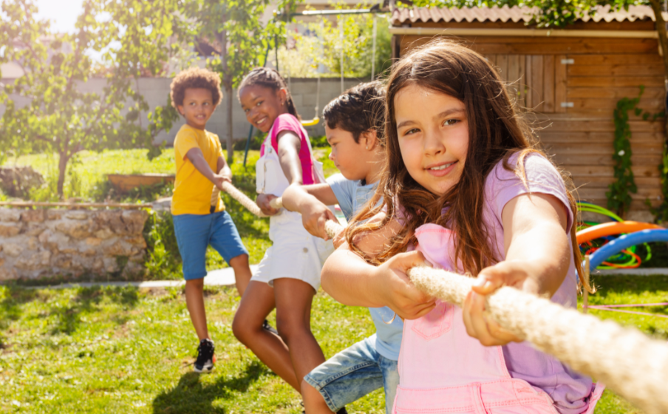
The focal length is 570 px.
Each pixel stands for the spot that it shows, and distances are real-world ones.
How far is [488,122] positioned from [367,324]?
11.0 ft

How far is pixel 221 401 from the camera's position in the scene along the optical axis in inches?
133

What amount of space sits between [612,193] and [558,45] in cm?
208

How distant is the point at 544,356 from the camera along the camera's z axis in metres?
1.21

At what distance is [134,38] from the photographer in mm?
7524

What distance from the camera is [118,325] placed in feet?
15.4

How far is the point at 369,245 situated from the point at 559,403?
594 mm

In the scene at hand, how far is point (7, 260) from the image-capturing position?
6067mm

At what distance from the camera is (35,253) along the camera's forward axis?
19.9 ft

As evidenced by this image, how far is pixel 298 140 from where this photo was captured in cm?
287

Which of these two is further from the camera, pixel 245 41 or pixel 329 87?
pixel 329 87

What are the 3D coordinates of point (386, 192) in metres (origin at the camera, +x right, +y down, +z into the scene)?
(0.15, -0.04, 1.60)

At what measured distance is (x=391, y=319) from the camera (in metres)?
1.79

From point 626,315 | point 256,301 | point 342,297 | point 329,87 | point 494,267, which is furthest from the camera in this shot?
point 329,87

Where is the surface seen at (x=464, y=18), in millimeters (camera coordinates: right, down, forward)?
(1681, -2425, 7338)

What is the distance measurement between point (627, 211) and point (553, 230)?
24.6 ft

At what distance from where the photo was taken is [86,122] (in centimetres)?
757

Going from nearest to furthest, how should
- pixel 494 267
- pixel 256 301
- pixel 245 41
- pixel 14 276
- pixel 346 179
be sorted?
pixel 494 267 < pixel 346 179 < pixel 256 301 < pixel 14 276 < pixel 245 41

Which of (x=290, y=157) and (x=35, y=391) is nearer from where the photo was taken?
(x=290, y=157)

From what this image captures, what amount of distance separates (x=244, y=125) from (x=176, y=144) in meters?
9.52

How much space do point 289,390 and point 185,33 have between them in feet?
25.7

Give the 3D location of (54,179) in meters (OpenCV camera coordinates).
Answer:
(-3.85, -0.38, 7.75)

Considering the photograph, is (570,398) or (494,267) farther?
(570,398)
